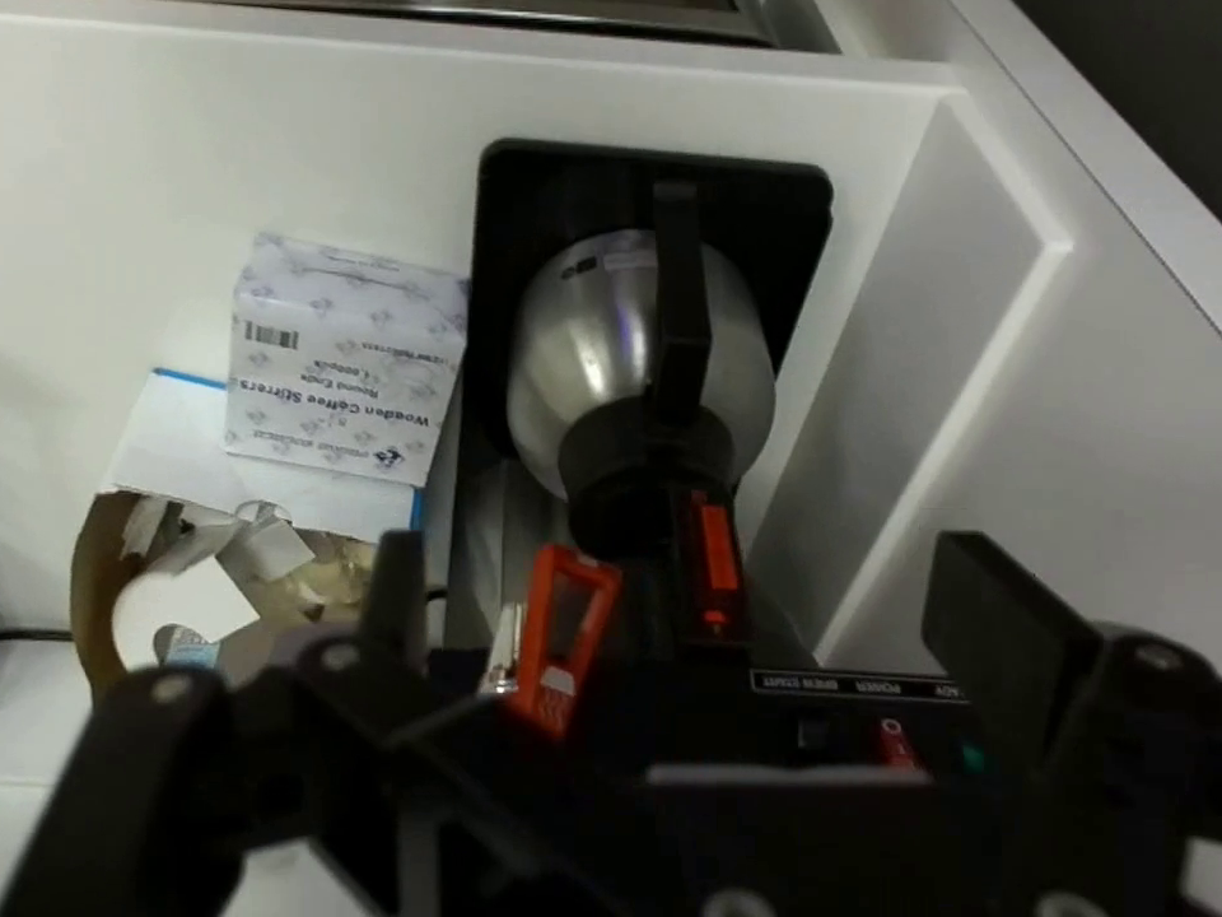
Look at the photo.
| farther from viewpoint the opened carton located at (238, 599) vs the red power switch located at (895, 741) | the opened carton |
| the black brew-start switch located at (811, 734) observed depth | 31cm |
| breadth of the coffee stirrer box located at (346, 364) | 14cm |
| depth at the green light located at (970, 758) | 31cm |
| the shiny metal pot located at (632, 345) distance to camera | 52cm |
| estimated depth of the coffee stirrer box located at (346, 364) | 59cm |
